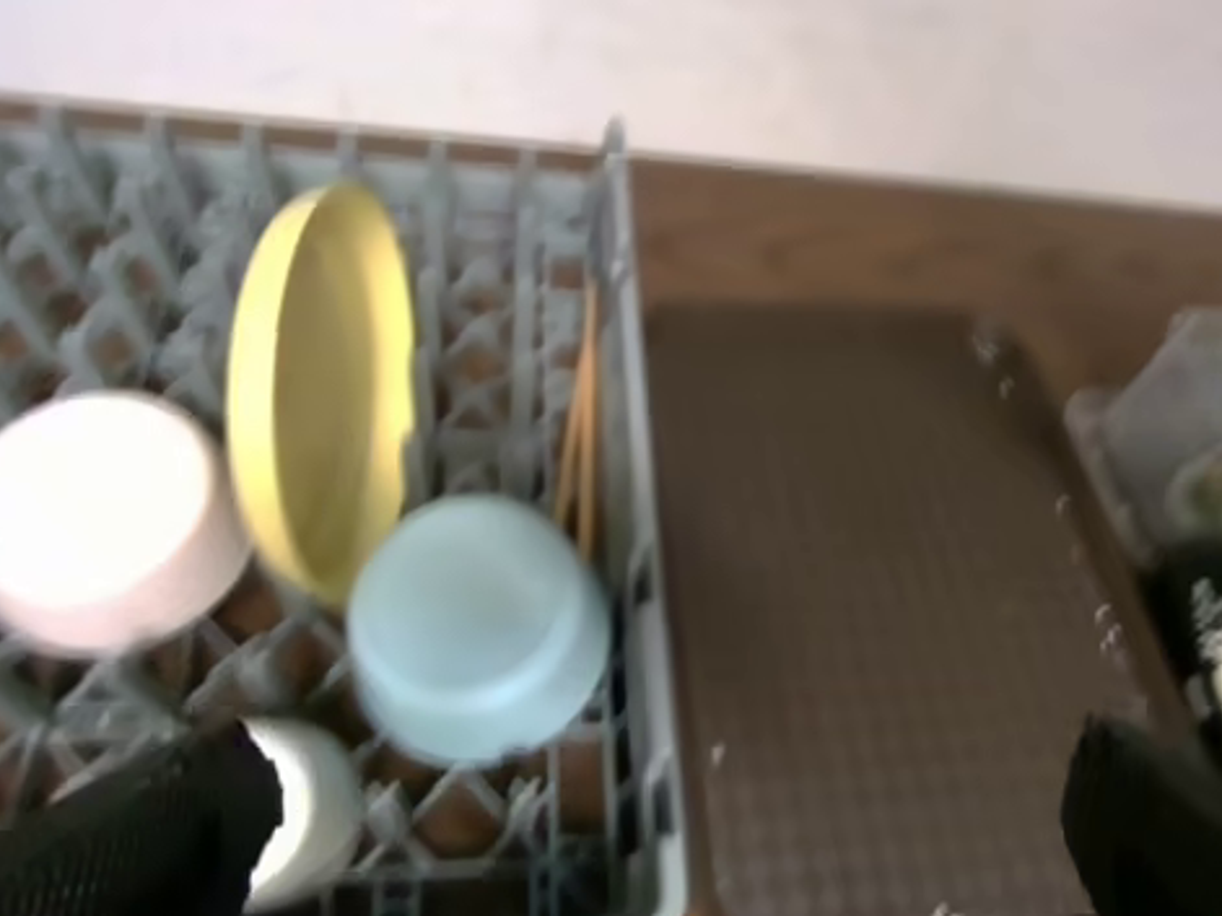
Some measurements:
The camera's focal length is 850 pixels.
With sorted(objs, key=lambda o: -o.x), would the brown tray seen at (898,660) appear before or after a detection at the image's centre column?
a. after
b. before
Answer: b
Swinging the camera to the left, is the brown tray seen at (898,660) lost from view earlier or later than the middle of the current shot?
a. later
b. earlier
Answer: b
